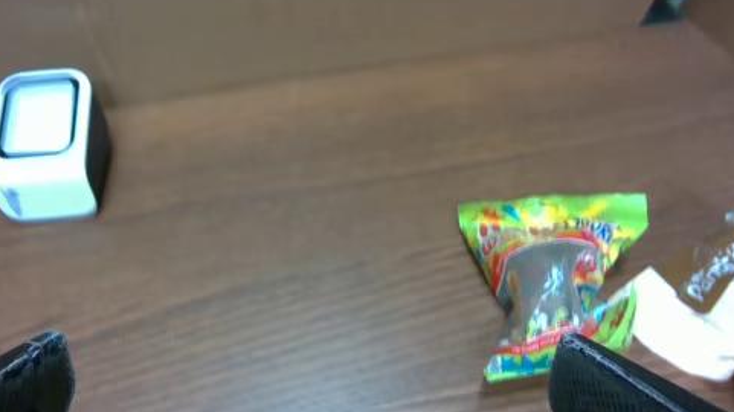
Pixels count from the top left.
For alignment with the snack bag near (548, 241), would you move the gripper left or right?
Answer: right
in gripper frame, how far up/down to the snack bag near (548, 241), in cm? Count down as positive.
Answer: 12.1
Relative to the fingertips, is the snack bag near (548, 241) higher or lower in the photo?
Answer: higher
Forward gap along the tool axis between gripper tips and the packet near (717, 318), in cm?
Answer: 21.2
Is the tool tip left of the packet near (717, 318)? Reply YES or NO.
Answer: YES
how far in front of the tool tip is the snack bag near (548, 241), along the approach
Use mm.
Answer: 237
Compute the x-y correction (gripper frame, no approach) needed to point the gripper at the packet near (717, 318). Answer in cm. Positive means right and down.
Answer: [29.6, 16.9]
